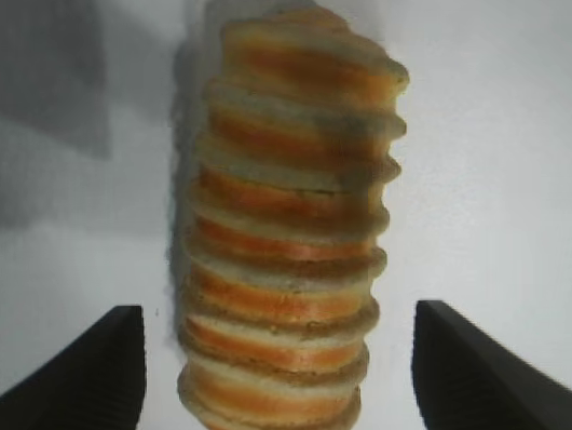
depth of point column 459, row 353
Approximately 9.8 cm
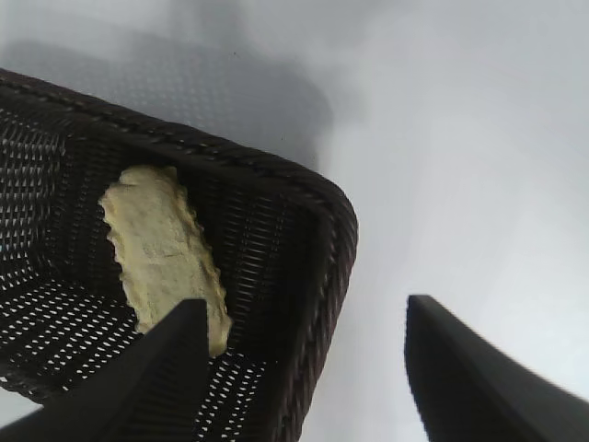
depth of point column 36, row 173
Approximately 33.9 cm
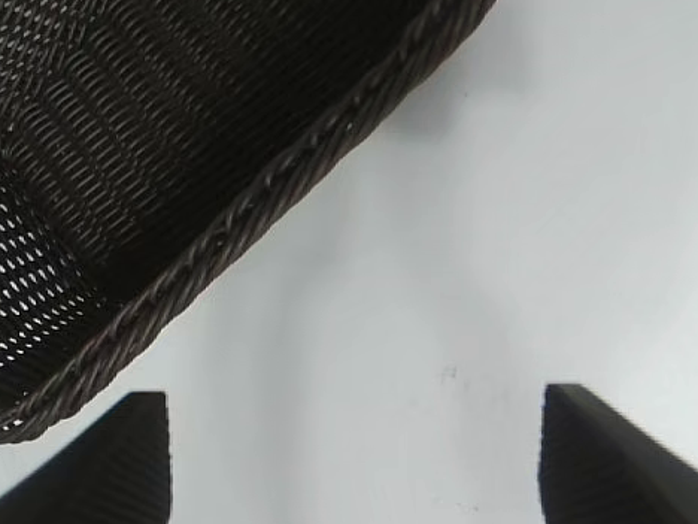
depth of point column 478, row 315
Approximately 35.2 cm
